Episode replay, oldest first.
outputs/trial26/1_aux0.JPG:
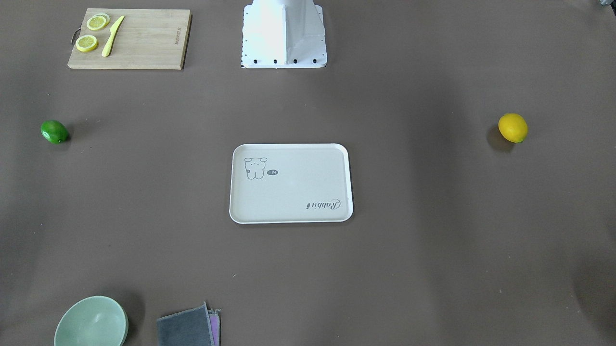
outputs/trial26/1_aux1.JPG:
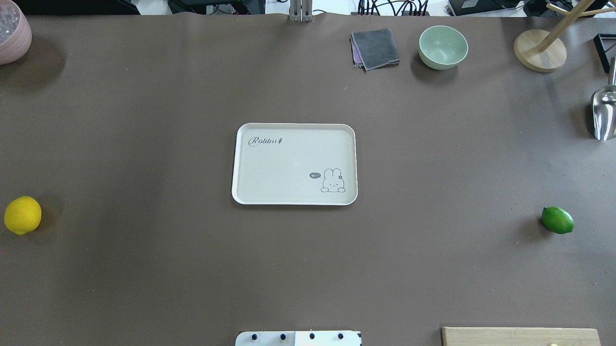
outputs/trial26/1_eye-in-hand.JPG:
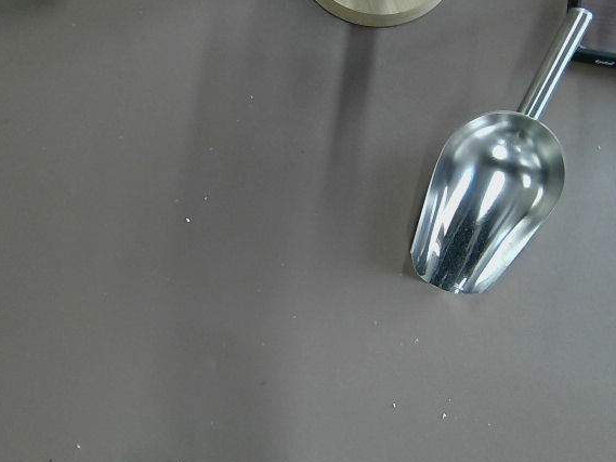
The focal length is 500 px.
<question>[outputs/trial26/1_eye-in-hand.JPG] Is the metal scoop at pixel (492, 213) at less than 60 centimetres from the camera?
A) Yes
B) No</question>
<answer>A) Yes</answer>
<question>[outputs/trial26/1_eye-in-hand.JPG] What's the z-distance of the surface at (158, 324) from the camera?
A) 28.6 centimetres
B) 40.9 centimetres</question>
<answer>B) 40.9 centimetres</answer>
